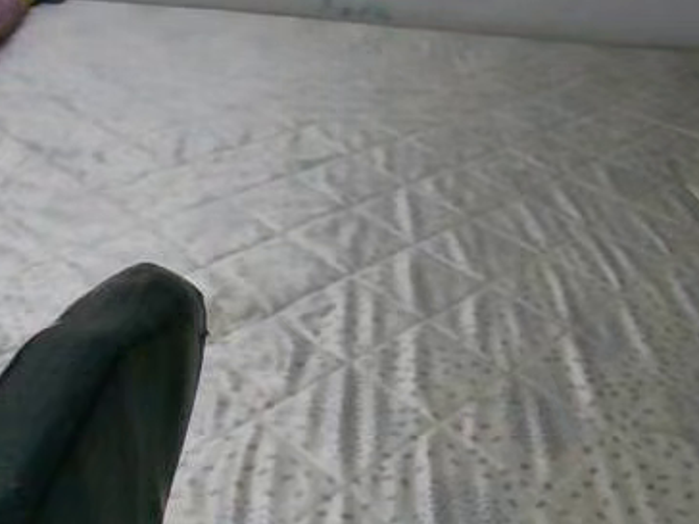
Can you tell how far point (x=275, y=96) is from the camera?
a: 1739 millimeters b: 1100 millimeters
Answer: b
Looking at this photo, is point (x=592, y=382) or point (x=72, y=461) farther from where the picture was taken?
a: point (x=72, y=461) b: point (x=592, y=382)
Answer: b
Distance, point (x=306, y=329) to point (x=567, y=206)?
a: 386 millimeters b: 231 millimeters c: 139 millimeters d: 643 millimeters
Answer: a
Find the depth of point (x=567, y=206).
a: 524 millimeters b: 906 millimeters
Answer: b
What's the distance to point (x=361, y=415) from the camera position?
a: 605 millimeters b: 410 millimeters
Answer: a
From this vantage point, how far off is point (x=653, y=400)?
a: 1232 millimeters b: 337 millimeters c: 644 millimeters
Answer: c
What's the z-distance of point (x=306, y=329) from the camera?
a: 688 millimeters b: 470 millimeters
Answer: a
